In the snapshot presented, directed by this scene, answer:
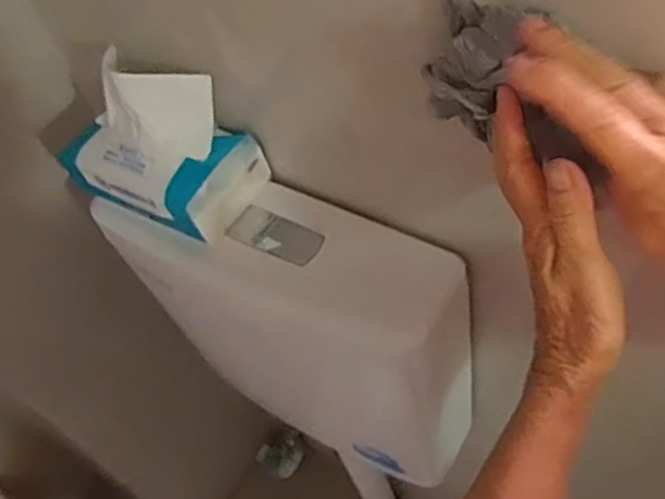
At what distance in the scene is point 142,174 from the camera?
0.595 meters

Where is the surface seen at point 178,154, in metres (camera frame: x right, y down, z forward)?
(-0.124, -0.080, 0.590)

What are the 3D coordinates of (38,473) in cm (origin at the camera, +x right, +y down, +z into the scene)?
(-49.1, 37.7, 128.2)

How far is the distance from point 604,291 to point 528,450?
84 millimetres

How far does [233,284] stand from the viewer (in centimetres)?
61.4

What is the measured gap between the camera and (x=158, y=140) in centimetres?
58.7

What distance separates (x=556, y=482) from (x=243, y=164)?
371mm

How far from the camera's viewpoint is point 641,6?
0.607m

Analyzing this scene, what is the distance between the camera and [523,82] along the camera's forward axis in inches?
11.53

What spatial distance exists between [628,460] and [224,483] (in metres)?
0.722

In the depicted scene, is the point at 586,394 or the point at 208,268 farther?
the point at 208,268

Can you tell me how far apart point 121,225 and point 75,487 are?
2.671 feet

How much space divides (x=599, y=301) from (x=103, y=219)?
0.486m

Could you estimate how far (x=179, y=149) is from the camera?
23.19 inches

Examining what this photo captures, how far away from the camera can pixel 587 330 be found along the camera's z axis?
0.327 metres

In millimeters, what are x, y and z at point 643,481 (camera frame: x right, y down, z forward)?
(538, 397, 1181)

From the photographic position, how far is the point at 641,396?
1199 mm

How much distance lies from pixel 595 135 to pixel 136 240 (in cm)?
45.8

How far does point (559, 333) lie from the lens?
33.8 centimetres
